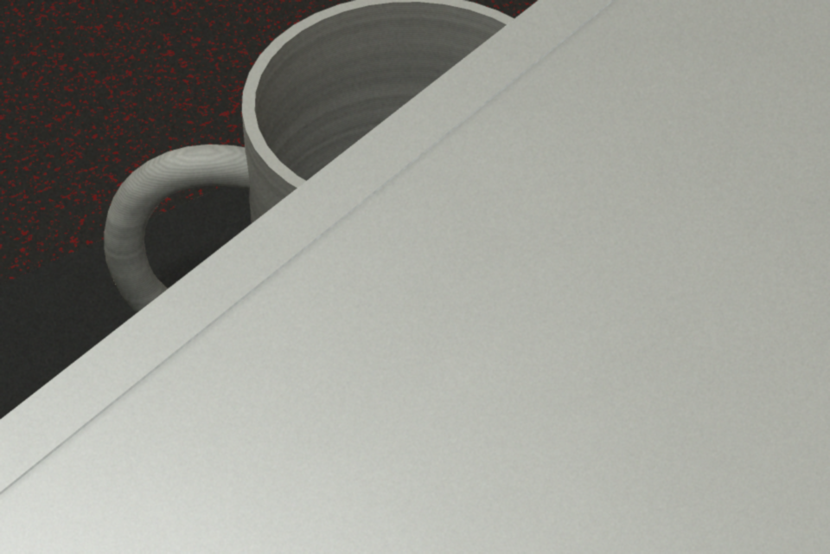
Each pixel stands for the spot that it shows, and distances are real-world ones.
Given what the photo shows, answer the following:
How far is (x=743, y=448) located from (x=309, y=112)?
27.3 centimetres

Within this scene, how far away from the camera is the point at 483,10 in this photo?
505 millimetres

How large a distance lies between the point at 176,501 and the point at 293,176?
21.3 cm

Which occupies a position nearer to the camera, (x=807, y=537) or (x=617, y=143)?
(x=807, y=537)

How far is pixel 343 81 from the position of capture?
1.708ft

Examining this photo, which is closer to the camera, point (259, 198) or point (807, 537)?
point (807, 537)

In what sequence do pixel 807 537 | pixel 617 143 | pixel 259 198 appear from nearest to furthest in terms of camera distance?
1. pixel 807 537
2. pixel 617 143
3. pixel 259 198

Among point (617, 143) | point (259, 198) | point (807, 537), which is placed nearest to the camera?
point (807, 537)

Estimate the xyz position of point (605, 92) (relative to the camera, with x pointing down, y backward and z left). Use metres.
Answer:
(-0.028, -0.311, -0.029)

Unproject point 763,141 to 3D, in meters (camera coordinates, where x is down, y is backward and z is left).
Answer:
(-0.020, -0.304, -0.052)

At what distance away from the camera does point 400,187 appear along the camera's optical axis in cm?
29.7

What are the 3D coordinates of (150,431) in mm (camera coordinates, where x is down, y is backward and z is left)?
(20, -265, 34)

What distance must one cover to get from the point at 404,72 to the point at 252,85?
0.173ft

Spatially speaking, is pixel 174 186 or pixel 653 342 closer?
pixel 653 342

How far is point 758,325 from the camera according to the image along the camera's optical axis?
27.8 centimetres

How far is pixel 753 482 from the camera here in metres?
0.26

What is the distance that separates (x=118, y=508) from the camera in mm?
257

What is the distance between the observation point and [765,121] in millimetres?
307

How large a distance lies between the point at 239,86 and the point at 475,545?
4.355 feet

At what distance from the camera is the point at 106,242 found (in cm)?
50.2

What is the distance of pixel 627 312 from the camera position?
280 mm

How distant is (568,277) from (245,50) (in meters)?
1.33

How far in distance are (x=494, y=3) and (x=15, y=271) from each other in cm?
45.1
